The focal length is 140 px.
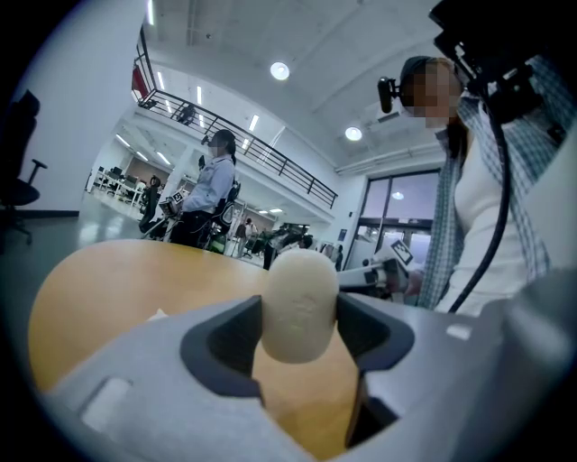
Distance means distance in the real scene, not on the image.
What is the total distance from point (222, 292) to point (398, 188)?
419.6 centimetres

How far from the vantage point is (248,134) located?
2988 mm

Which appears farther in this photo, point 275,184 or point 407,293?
point 275,184

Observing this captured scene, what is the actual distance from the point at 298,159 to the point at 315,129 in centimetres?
111.2

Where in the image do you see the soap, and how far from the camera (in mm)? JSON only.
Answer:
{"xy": [300, 304], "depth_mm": 82}

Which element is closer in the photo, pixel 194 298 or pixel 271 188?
pixel 194 298

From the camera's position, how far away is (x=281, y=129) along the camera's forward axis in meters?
3.587

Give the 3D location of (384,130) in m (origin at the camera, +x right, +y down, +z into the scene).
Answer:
(2.534, -2.716, 2.802)

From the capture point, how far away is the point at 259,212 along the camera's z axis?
4851mm

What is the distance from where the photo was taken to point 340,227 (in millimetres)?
3895

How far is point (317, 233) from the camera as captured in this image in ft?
14.967

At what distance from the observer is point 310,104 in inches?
122.52

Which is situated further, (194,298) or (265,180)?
(265,180)

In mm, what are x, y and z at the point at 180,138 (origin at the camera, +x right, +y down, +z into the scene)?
(-2567, -2089, 2244)

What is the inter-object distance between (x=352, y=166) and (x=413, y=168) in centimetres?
183.4

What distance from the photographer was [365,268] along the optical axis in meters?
0.223

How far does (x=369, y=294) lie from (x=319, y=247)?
391.0 cm

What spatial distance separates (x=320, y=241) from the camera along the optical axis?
433.9cm
